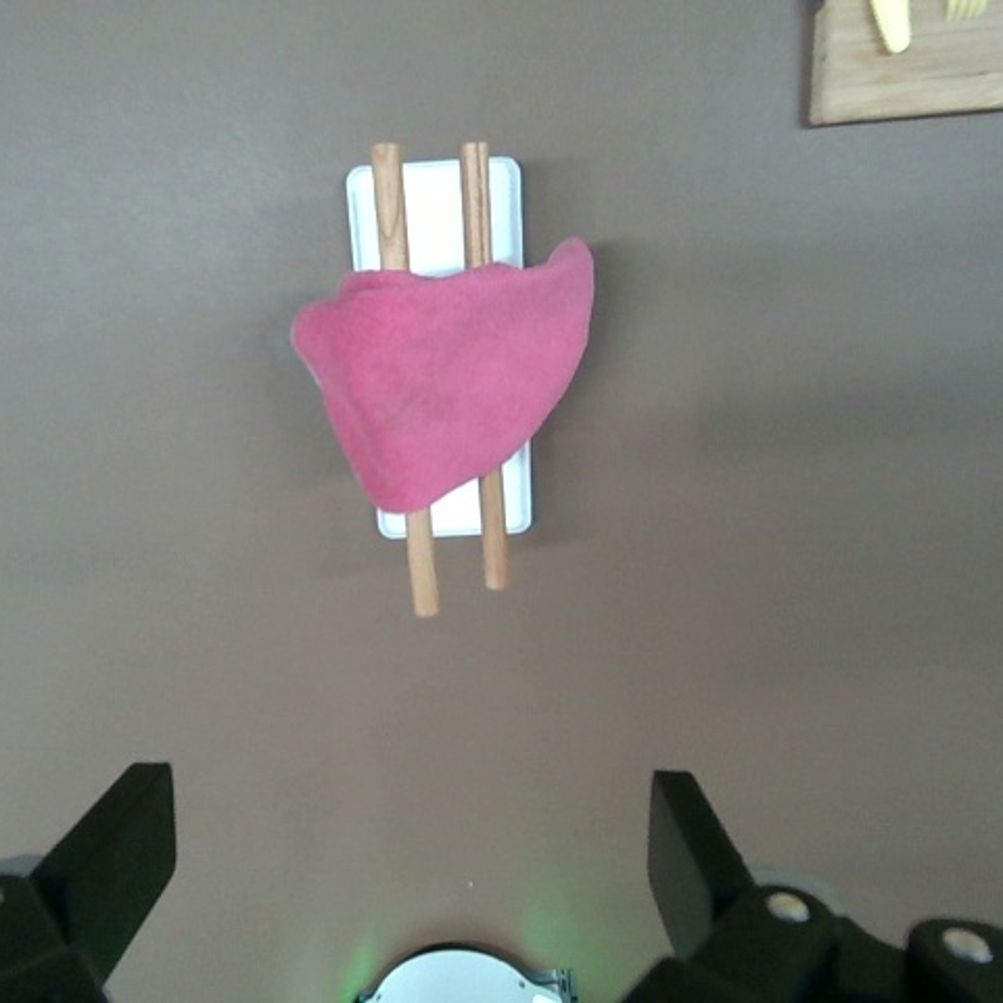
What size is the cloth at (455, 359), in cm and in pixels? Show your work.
True span ≈ 15.2 cm
Edges: (331, 417), (592, 297)
Apparent span = √((592 - 331)² + (417 - 297)²) = 287 px
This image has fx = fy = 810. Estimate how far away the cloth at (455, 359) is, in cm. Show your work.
Depth = focal length × true span / apparent span = 810 × 15.2 / 287 = 42.9 cm
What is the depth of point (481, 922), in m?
0.680
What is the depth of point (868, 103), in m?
0.468
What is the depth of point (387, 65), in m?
0.474
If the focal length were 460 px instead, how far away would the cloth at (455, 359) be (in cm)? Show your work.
Depth = focal length × true span / apparent span = 460 × 15.2 / 287 = 24.4 cm
